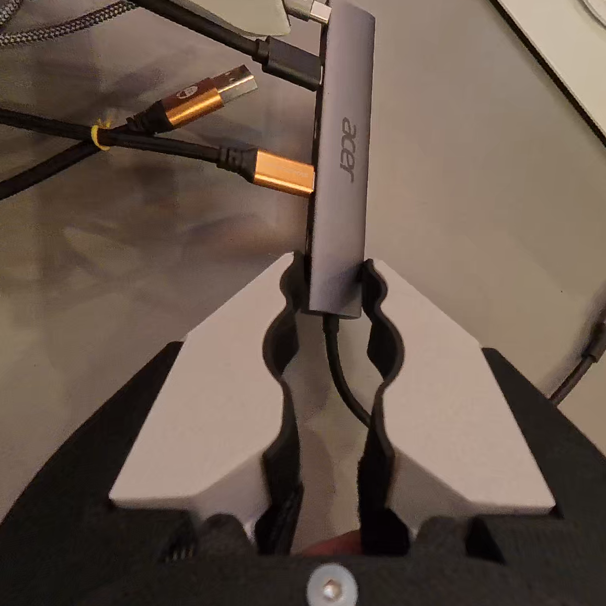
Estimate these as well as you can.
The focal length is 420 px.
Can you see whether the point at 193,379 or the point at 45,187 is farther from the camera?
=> point at 45,187
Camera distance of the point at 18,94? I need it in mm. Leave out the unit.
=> 179
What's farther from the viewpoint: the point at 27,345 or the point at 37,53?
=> point at 37,53
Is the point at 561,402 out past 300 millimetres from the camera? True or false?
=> false
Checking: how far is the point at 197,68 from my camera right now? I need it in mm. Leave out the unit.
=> 190
